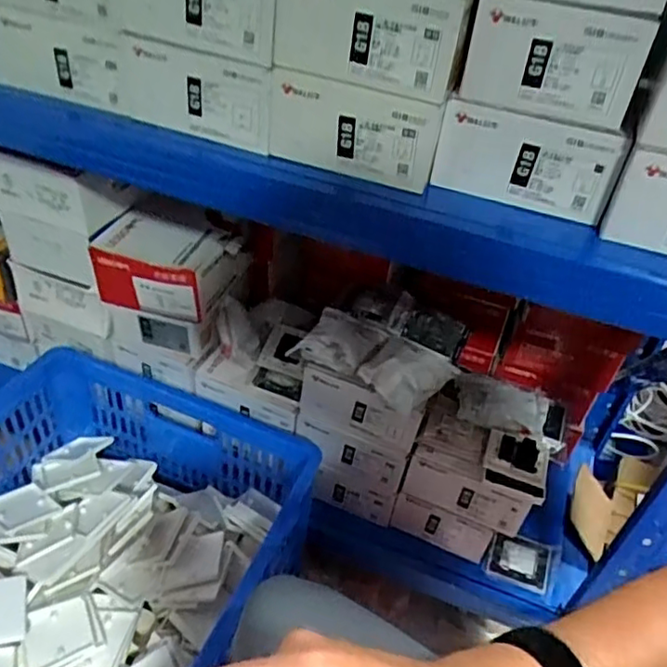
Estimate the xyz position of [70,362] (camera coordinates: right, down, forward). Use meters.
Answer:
(-0.395, 0.044, 0.923)

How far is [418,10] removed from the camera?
503 mm

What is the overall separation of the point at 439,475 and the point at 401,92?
0.561 metres

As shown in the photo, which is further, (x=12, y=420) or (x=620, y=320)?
(x=12, y=420)

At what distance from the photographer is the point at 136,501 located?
93.4cm

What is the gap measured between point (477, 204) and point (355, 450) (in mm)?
446

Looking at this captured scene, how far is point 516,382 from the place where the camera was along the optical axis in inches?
42.05

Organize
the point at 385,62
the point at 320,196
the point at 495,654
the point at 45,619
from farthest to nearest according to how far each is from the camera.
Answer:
the point at 45,619 > the point at 320,196 > the point at 385,62 > the point at 495,654

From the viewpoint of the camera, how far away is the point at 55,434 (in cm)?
101.7

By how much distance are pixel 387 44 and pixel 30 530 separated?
781 mm

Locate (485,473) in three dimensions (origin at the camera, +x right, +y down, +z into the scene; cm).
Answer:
(21.1, 19.4, 85.7)

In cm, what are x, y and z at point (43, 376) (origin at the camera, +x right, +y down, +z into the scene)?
(-43.8, 6.5, 92.9)

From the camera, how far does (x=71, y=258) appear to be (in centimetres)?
89.3

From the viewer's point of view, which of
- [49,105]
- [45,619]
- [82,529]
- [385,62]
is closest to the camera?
[385,62]

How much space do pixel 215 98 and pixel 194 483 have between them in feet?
2.073

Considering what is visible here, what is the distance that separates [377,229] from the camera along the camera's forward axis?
633 mm

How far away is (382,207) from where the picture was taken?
612 millimetres

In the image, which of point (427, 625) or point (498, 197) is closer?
point (498, 197)

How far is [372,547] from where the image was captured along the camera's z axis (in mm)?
993

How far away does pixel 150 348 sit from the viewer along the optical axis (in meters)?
0.975

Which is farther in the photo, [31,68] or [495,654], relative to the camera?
[31,68]

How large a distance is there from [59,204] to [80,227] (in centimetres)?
3.8

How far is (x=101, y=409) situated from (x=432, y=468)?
1.731 feet
